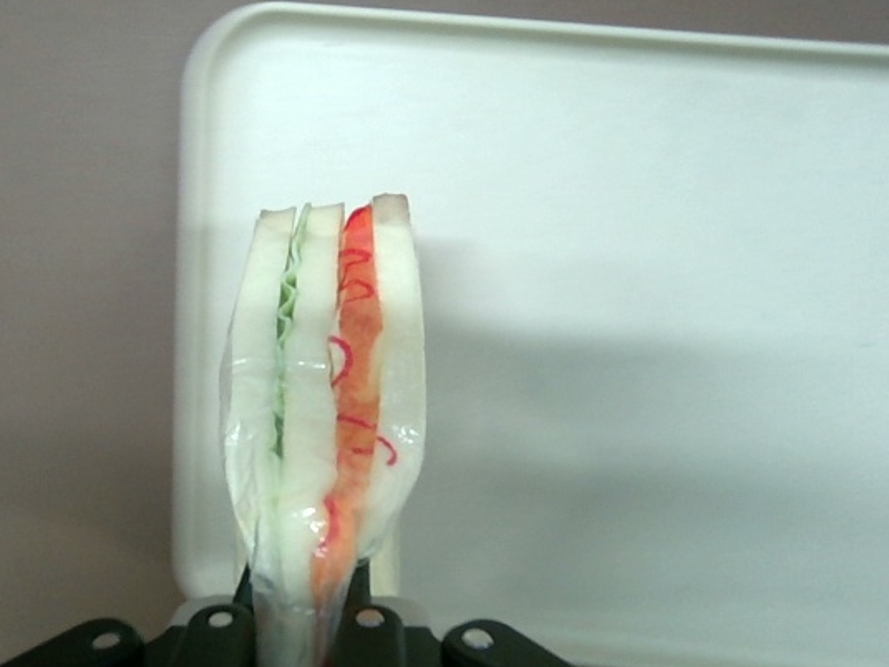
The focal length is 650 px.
**With col = int(2 * x / width), which index would the tray @ (650, 211) get, column 1 or column 0?**
column 1

**If an object at the centre and the tray @ (650, 211) were listed from left to right, would the tray @ (650, 211) be listed after or before the centre object?**
after

